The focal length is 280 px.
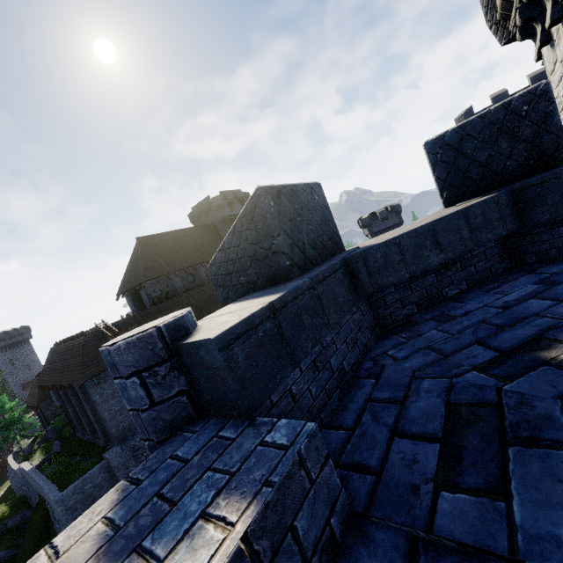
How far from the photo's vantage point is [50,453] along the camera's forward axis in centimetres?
2794

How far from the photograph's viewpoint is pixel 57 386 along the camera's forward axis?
26469 millimetres

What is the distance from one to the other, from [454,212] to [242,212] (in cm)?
244

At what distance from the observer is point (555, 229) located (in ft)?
11.0

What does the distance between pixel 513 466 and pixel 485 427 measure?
294 millimetres

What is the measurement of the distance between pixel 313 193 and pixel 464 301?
87.5 inches

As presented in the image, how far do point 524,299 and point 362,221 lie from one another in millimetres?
50217

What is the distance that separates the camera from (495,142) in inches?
141

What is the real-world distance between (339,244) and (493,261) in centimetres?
201

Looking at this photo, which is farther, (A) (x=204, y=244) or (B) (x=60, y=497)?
(A) (x=204, y=244)

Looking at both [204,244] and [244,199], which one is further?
[244,199]

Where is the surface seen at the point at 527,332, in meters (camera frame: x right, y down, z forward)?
(1.97, 0.41, 2.25)

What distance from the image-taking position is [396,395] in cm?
216

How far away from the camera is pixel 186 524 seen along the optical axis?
1.10 meters

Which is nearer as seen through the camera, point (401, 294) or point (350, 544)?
point (350, 544)

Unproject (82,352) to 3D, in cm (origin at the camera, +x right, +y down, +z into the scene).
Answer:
(-1632, 580, 2306)

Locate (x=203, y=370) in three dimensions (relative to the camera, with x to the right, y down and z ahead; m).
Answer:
(-0.48, 0.55, 1.74)

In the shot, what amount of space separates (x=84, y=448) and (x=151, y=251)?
2038 centimetres

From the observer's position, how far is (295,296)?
89.0 inches

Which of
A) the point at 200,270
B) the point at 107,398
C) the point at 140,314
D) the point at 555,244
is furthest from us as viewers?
the point at 200,270

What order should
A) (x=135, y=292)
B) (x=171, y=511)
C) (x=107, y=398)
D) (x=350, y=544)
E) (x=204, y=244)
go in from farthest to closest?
(x=204, y=244) > (x=135, y=292) > (x=107, y=398) > (x=350, y=544) > (x=171, y=511)

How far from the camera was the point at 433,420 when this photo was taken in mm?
1770

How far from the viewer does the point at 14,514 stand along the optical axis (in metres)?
27.6
